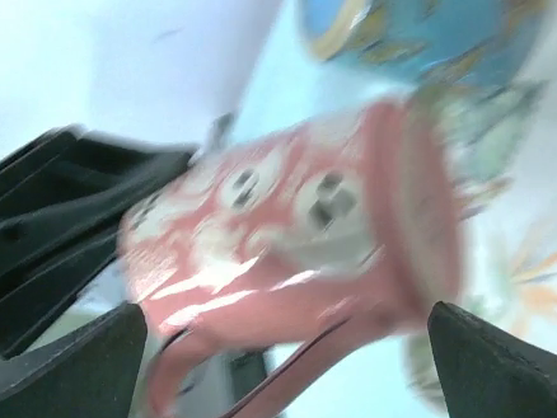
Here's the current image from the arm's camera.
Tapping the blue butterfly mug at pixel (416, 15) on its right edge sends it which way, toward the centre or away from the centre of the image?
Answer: toward the centre
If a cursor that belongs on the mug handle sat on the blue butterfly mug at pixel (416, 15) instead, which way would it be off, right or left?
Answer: right
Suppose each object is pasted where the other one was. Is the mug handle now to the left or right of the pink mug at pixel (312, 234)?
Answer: right
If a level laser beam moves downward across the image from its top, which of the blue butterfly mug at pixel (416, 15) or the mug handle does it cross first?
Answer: the blue butterfly mug
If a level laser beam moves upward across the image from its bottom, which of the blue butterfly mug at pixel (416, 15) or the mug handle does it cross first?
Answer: the mug handle
